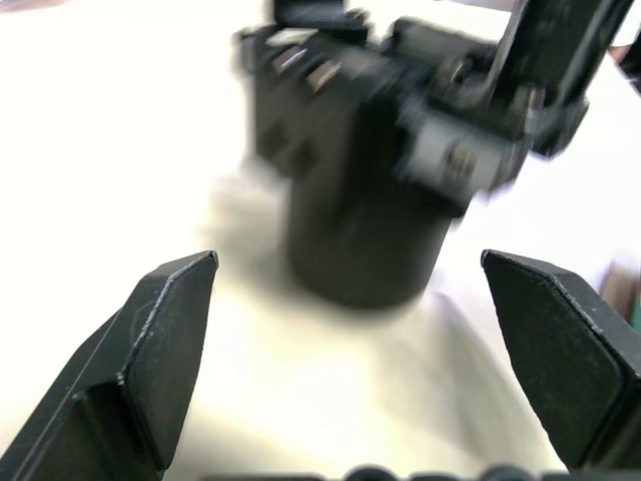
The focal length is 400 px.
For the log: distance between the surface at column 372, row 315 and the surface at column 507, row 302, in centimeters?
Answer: 3.8 cm.
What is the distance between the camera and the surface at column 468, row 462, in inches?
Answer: 3.3 in.
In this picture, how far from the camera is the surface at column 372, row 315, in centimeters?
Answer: 11.3 cm.
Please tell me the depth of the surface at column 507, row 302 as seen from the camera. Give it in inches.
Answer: 3.4 in.
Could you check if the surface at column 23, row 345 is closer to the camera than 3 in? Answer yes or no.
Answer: No.
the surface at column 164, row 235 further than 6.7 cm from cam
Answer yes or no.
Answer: Yes.
